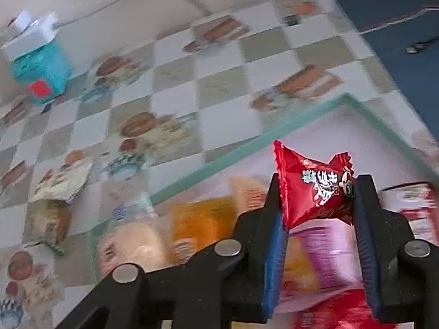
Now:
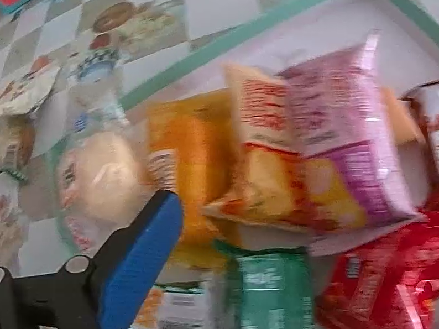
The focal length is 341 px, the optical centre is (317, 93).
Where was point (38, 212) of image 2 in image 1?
[73, 279]
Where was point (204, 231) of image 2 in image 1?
hidden
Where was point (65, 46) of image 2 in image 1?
[97, 145]
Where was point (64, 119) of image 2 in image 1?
[98, 208]
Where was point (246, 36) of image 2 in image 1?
[248, 152]
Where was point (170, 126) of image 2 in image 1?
[190, 221]
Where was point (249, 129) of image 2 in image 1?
hidden
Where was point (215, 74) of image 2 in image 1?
[223, 183]
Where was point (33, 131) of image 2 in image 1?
[69, 214]
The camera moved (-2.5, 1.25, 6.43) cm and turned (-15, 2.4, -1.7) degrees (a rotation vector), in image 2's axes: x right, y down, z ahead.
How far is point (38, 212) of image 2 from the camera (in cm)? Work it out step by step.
Same point in image 1: (73, 279)
Lens distortion: too large to triangulate
Estimated depth ≈ 19.7 cm
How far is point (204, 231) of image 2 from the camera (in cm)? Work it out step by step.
Same point in image 1: hidden, so can't triangulate
Estimated depth ≈ 15.9 cm
